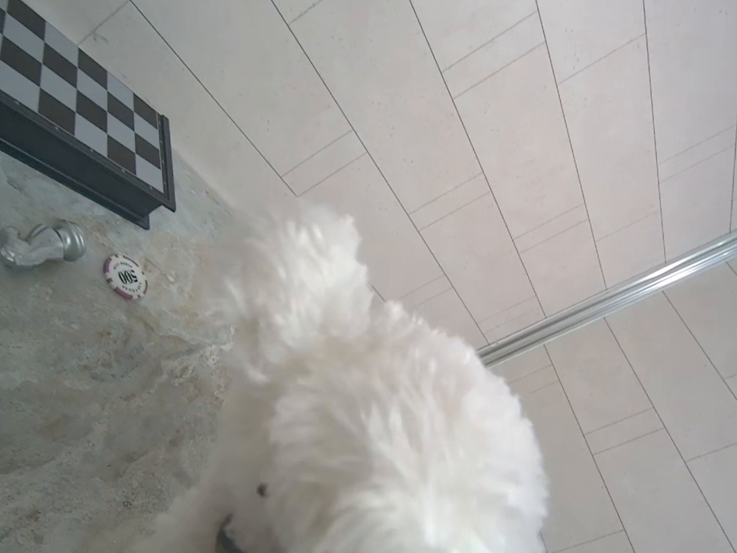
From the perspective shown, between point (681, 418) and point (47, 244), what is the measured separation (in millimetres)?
889

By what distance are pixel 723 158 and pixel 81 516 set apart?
92.4 cm

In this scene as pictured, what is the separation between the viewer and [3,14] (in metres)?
0.40

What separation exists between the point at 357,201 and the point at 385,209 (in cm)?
4.7

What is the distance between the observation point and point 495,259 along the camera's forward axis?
0.81 meters

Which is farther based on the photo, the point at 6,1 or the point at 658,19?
the point at 658,19

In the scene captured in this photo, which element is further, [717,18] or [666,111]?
[666,111]

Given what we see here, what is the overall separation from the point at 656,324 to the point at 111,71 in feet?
3.08

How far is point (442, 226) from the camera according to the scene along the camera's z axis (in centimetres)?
74.8

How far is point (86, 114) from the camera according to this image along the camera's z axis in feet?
1.39

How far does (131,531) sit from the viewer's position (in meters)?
0.32

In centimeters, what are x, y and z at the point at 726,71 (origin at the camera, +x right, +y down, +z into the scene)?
(50.3, -26.7, 60.7)

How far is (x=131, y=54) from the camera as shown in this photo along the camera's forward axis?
21.47 inches

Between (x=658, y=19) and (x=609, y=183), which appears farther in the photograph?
(x=609, y=183)

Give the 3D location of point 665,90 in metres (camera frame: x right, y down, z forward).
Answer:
(0.422, -0.244, 0.620)

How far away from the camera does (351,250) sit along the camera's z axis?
106mm

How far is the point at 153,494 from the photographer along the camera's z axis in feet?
1.16

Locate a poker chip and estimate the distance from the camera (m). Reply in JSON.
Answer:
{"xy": [123, 276], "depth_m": 0.423}
